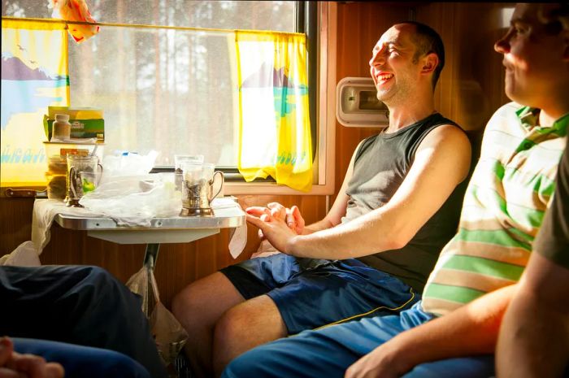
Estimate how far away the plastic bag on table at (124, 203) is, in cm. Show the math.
Edges: (79, 203), (181, 196)
Real size ~ 30.5 cm
Size in pixels = sqrt((181 - 79)**2 + (203 - 196)**2) = 102 px
Focal length ~ 600 px
Distance = focal length * real size / size in pixels = 600 * 30.5 / 102 = 179.4 cm
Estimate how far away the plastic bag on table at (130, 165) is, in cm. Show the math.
Edges: (102, 164), (155, 161)
Real size ~ 18.2 cm
Size in pixels = sqrt((155 - 102)**2 + (164 - 161)**2) = 53 px
Distance = focal length * real size / size in pixels = 600 * 18.2 / 53 = 206.0 cm
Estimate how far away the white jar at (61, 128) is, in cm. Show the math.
Edges: (61, 114), (61, 141)
Real size ~ 9.6 cm
Size in pixels = 141 - 114 = 27 px
Distance = focal length * real size / size in pixels = 600 * 9.6 / 27 = 213.3 cm
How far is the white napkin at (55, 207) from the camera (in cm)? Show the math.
Edges: (32, 214), (98, 214)
Real size ~ 21.3 cm
Size in pixels = 98 - 32 = 66 px
Distance = focal length * real size / size in pixels = 600 * 21.3 / 66 = 193.6 cm
